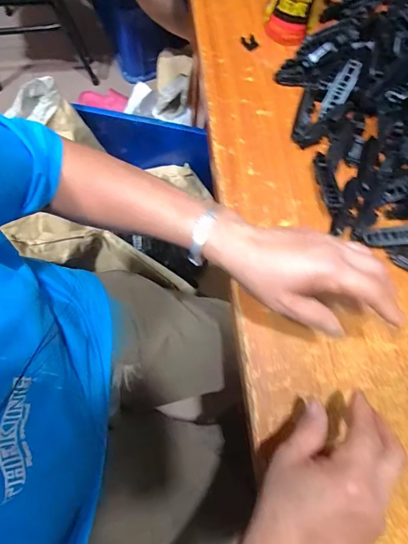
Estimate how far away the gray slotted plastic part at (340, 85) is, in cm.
43.9
